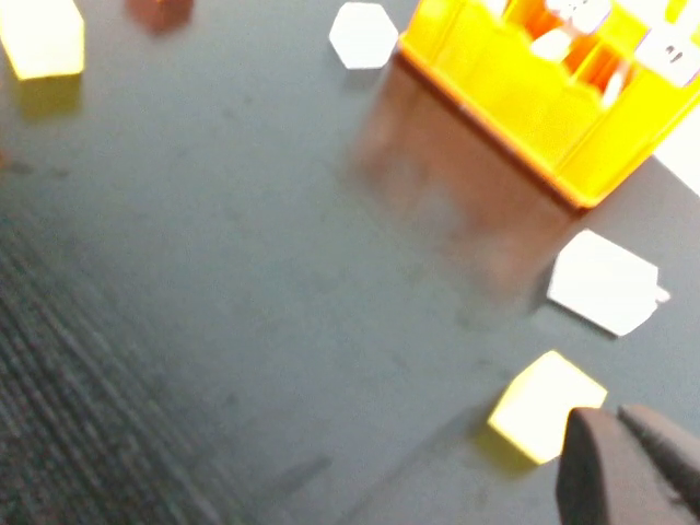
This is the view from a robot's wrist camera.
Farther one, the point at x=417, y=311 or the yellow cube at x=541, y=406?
The point at x=417, y=311 is the more distant one.
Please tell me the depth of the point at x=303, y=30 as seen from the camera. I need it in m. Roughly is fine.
Close to 0.50 metres.
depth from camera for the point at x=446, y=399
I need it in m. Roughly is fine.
I'd say 0.36 metres.
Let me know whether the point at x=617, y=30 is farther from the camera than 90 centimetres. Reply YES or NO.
NO.
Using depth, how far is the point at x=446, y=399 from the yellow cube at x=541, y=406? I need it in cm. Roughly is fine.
Somewhere around 5 centimetres.
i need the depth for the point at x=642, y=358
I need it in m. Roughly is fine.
Maybe 0.42 metres.
